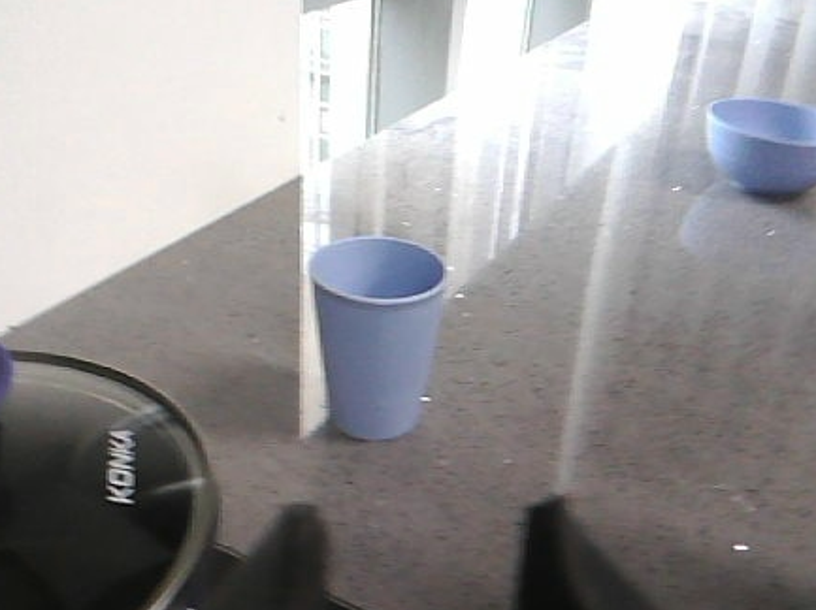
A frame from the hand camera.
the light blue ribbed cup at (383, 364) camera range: 539 millimeters
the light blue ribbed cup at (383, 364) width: 68 millimeters
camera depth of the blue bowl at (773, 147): 943 millimeters
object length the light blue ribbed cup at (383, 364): 127 millimeters
